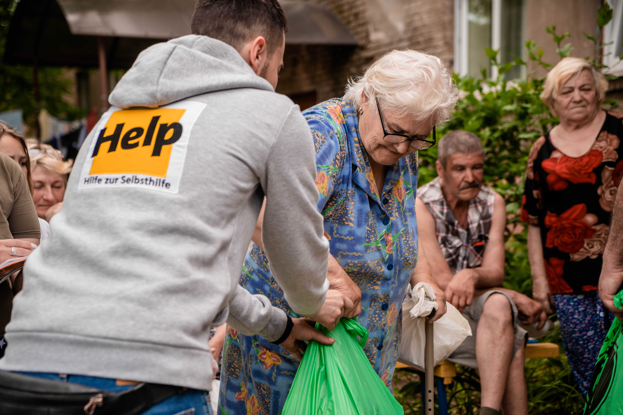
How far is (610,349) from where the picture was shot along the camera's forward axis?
219 centimetres

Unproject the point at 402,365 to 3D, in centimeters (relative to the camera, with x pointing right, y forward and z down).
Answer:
(52, 312, 90)

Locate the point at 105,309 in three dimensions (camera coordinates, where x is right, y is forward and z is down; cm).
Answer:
(-41, 110, 20)

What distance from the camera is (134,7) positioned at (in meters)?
7.25

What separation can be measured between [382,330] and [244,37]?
1209mm

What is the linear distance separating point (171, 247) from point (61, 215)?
1.01ft

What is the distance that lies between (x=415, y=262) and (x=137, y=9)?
6.38 m

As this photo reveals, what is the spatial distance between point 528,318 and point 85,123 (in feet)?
23.8

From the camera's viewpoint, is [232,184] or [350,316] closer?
[232,184]

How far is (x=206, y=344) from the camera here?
1.21 metres

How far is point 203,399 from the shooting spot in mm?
1227

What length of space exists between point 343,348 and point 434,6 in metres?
6.36

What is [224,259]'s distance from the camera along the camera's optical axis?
1244 mm

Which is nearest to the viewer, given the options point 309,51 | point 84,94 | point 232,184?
point 232,184

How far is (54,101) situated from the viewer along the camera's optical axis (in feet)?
54.5

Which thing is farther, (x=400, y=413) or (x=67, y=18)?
(x=67, y=18)

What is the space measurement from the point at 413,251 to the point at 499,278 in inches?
57.5

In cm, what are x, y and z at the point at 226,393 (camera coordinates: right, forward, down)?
(-33, 209, 71)

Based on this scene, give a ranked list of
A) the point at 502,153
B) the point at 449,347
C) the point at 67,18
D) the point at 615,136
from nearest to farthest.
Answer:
the point at 449,347
the point at 615,136
the point at 502,153
the point at 67,18

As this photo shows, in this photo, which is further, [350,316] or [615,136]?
[615,136]

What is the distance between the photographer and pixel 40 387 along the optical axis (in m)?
1.10

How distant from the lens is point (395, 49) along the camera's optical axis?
2.17 metres

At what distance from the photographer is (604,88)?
3420 mm
